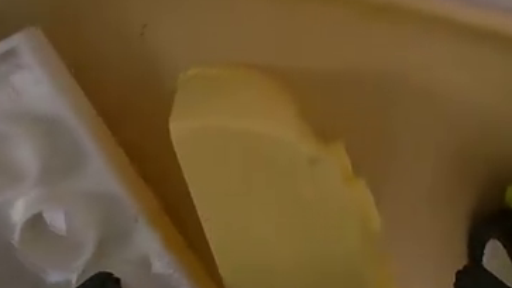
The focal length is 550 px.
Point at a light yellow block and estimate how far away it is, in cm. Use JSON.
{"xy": [292, 228], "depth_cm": 8.6}
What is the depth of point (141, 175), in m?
0.11
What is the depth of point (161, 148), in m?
0.11
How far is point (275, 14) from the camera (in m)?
0.10
